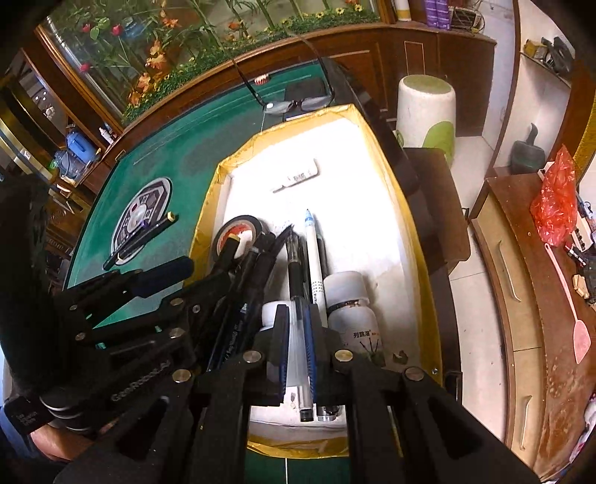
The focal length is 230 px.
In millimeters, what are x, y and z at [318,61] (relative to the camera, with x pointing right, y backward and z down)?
(54, -438, -487)

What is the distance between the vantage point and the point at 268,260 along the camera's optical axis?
17.4 centimetres

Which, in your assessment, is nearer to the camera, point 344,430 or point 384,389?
point 384,389

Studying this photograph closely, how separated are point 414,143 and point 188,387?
46.16 inches

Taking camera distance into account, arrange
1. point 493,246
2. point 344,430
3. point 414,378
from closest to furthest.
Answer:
point 414,378
point 344,430
point 493,246

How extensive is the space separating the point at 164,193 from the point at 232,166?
0.596 ft

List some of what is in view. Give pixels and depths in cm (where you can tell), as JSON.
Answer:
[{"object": "red bag", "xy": [555, 201]}, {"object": "clear pen", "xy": [298, 346]}, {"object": "black tape roll", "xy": [244, 221], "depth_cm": 22.8}, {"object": "white stool", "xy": [427, 108], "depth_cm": 70.8}]

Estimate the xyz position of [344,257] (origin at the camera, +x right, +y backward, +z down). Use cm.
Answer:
(3.9, -18.4, 0.5)

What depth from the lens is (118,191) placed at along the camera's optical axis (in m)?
0.489

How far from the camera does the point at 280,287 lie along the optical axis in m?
0.190

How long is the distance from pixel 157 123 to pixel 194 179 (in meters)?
1.287

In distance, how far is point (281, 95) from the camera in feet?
1.280

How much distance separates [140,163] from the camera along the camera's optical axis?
50.8 centimetres

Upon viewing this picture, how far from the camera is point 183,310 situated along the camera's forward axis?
0.106 m

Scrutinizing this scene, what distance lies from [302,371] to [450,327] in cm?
12.3

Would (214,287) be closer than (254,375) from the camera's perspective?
No

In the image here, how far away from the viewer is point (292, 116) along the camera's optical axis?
0.319m

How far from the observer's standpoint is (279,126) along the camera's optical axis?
23.3 cm
